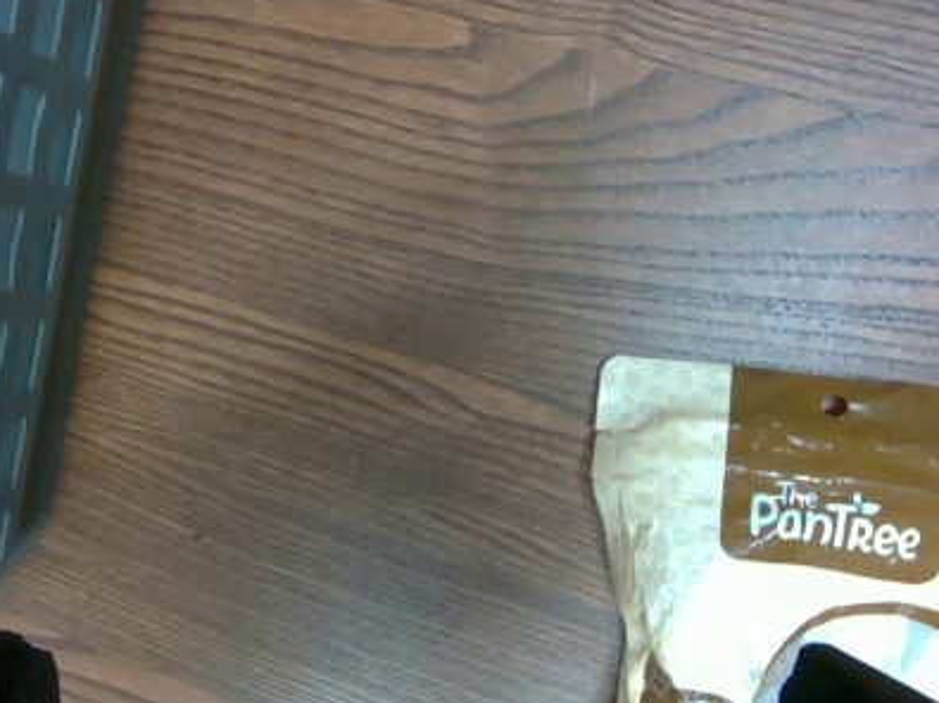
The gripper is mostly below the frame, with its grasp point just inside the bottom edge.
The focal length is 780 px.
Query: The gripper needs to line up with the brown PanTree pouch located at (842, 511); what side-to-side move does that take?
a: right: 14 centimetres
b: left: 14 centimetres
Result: a: right: 14 centimetres
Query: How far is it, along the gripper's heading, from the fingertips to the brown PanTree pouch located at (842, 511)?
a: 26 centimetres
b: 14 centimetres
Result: b: 14 centimetres
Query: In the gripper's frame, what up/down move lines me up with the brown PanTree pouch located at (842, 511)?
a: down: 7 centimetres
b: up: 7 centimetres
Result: a: down: 7 centimetres
